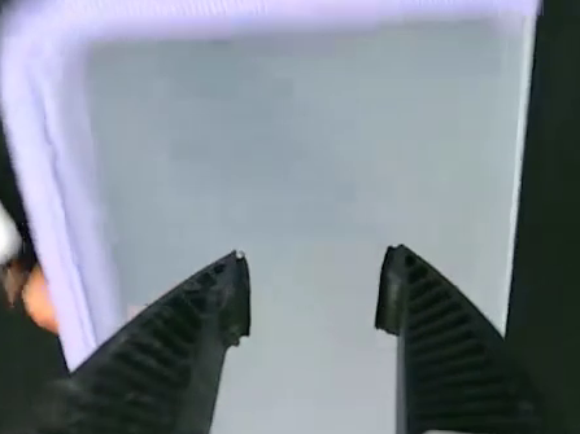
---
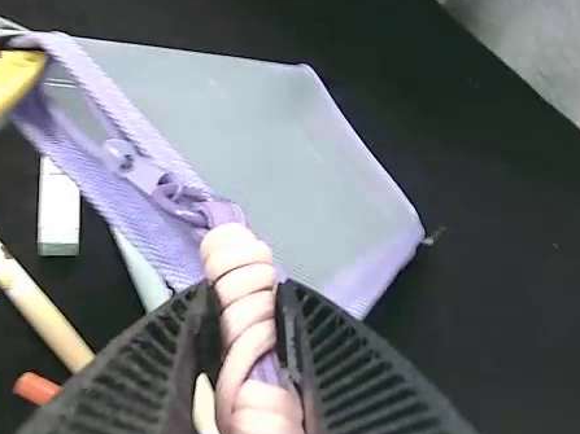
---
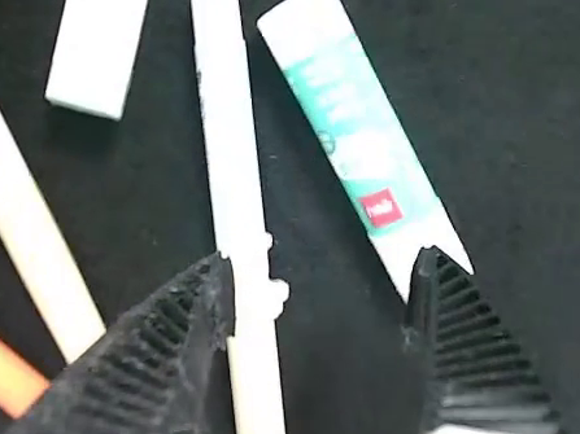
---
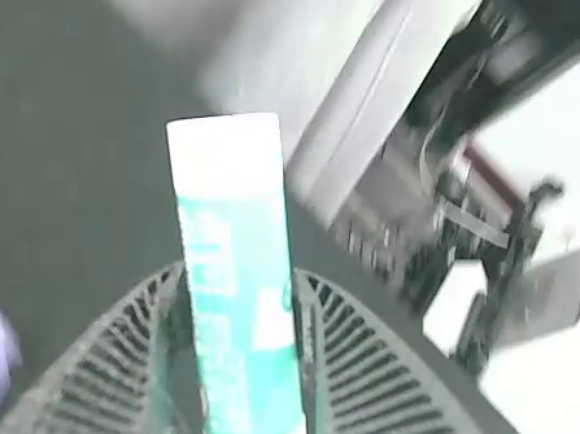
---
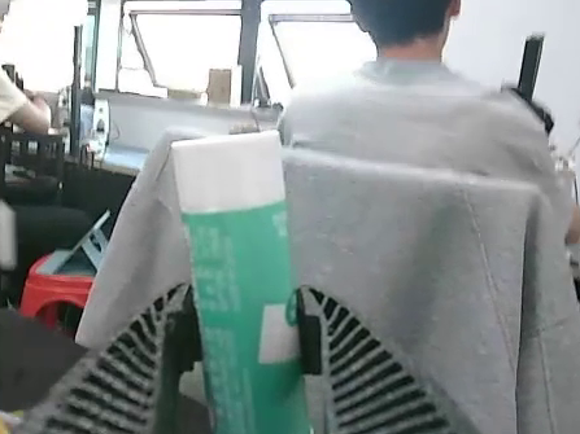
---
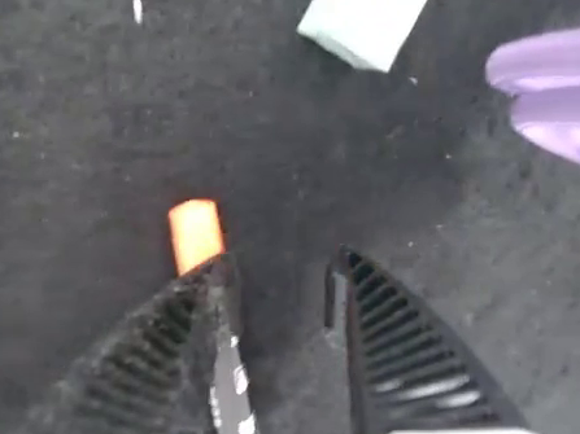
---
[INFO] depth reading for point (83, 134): 11.7cm
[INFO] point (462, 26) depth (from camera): 13.6cm
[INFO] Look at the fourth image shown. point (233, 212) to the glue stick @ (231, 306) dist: 1.9cm
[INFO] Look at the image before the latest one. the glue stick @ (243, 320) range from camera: 11.7cm
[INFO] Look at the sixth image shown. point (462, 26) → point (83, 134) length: 8.8cm
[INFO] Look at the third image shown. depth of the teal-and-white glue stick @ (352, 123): 14.8cm
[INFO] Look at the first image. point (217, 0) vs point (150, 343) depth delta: 4.8cm
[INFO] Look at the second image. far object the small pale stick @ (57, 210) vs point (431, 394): The small pale stick @ (57, 210)
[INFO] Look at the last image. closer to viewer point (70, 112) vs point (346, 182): Point (70, 112)
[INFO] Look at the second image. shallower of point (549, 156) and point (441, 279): Point (441, 279)
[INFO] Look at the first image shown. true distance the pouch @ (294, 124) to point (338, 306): 6.3cm
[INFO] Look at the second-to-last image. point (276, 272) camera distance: 11.9cm
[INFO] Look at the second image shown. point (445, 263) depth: 34.1cm
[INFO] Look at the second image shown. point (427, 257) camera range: 33.9cm
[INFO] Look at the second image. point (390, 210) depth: 34.0cm
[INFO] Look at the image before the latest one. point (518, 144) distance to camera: 62.4cm
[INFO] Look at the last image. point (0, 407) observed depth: 12.6cm
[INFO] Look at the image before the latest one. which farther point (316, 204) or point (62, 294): Point (62, 294)
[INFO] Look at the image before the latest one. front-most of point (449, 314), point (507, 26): Point (449, 314)
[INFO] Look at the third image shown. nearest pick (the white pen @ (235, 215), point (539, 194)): The white pen @ (235, 215)
